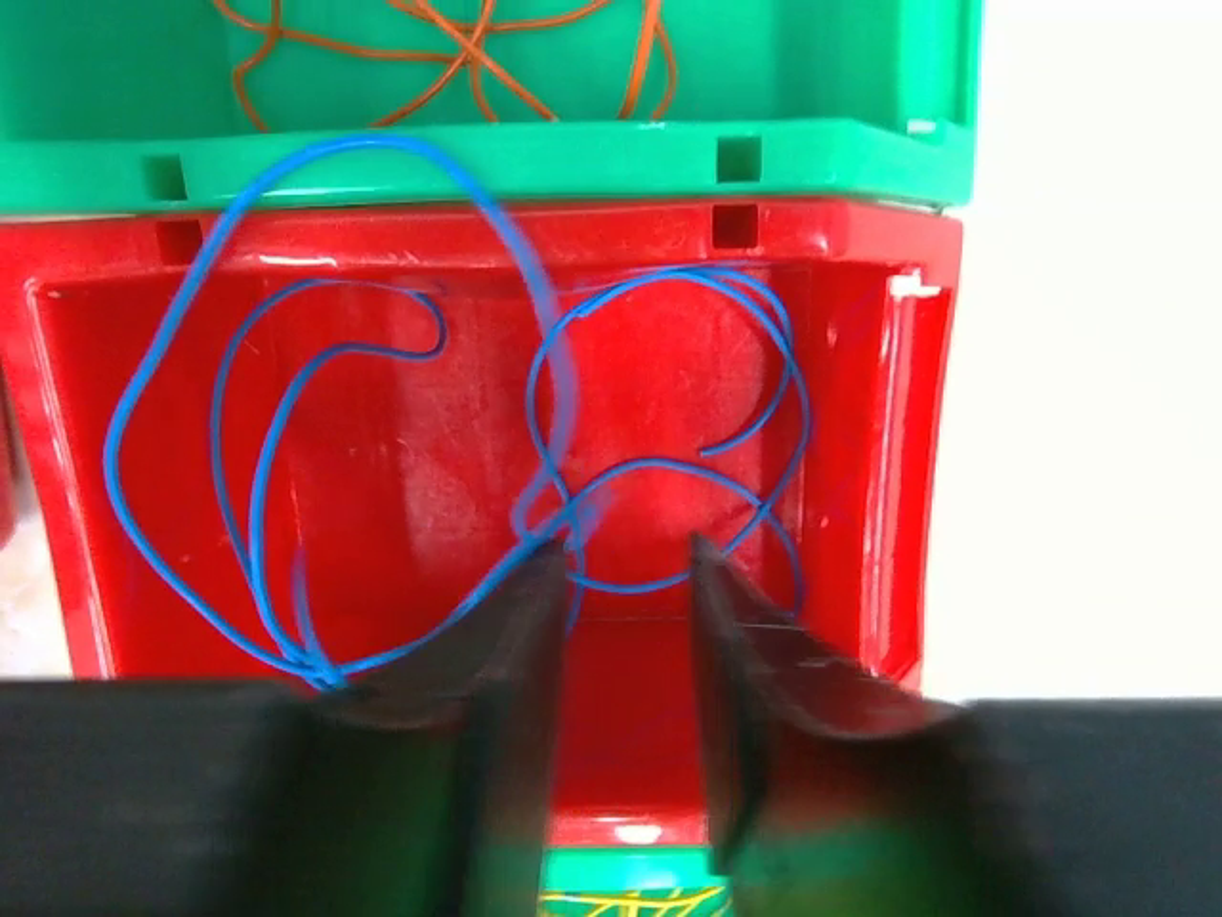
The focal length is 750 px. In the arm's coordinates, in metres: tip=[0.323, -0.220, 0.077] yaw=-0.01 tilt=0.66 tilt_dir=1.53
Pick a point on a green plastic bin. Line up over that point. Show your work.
Green plastic bin: at (808, 96)
Spot straight below the gripper: (624, 484)
Offset right in the image ≈ 0.044 m
Offset up in the image ≈ 0.094 m
Image right, in the arm's axes = (cos(yaw), sin(yaw)) = (cos(-0.01), sin(-0.01)) = (1.000, -0.010)
Image up, in the arm's axes = (-sin(yaw), cos(yaw)) = (0.010, 1.000)
Move = offset right * image right + offset up * image up = 0.044 * (1.000, -0.010) + 0.094 * (0.010, 1.000) = (0.045, 0.094) m
New position = tip + move = (0.323, -0.220) + (0.045, 0.094) = (0.368, -0.126) m
Length of the move = sqrt(0.045^2 + 0.094^2) = 0.104 m
Lined up to begin with (within 0.02 m)? 0.104 >= 0.02, so no
